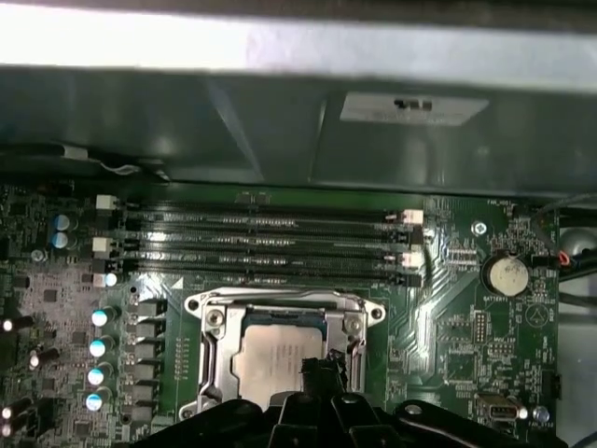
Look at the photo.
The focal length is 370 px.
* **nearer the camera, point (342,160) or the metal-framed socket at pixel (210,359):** point (342,160)
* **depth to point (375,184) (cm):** 18
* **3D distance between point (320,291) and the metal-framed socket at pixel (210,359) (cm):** 7
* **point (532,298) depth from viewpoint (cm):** 19
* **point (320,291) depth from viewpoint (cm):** 19
